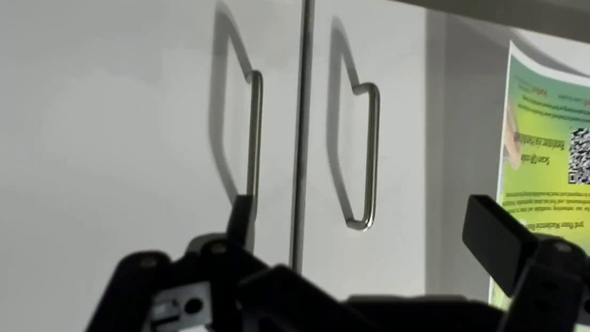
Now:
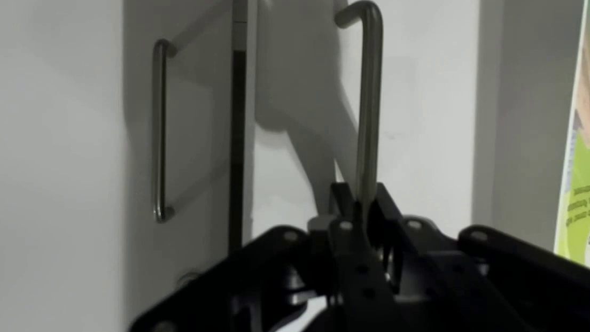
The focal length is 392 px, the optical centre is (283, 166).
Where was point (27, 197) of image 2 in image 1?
[124, 203]
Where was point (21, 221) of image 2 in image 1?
[117, 226]
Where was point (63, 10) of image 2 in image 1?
[166, 36]
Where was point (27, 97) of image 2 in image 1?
[131, 110]
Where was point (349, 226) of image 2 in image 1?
on the gripper
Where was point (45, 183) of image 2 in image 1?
[142, 190]
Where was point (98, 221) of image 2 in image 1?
[188, 227]
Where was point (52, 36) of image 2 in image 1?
[155, 57]
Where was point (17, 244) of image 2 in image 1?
[112, 248]
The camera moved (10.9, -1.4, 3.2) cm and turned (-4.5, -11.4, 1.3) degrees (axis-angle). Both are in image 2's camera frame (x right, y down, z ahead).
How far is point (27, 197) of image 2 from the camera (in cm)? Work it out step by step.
Same point in image 1: (124, 203)
Lens distortion: small
Without the rotation = (124, 203) rotated by (4.5, 11.4, -1.3) degrees = (210, 173)
Disparity in x = 210 - 27 = 183 px
Pixels from centre = 210 - 283 = -73 px
Depth = (focal length × move right - pixels from centre × move ahead) / disparity = (392 × 10.9 - (-73) × 3.2) / 183 = (4272.8 - (-233.6)) / 183 = 4506.4 / 183 = 24.6 cm
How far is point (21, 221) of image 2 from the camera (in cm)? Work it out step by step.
Same point in image 1: (117, 226)
Lens distortion: small
Without the rotation = (117, 226) rotated by (4.5, 11.4, -1.3) degrees = (205, 195)
Disparity in x = 205 - 21 = 184 px
Pixels from centre = 205 - 283 = -78 px
Depth = (focal length × move right - pixels from centre × move ahead) / disparity = (392 × 10.9 - (-78) × 3.2) / 184 = (4272.8 - (-249.6)) / 184 = 4522.4 / 184 = 24.6 cm
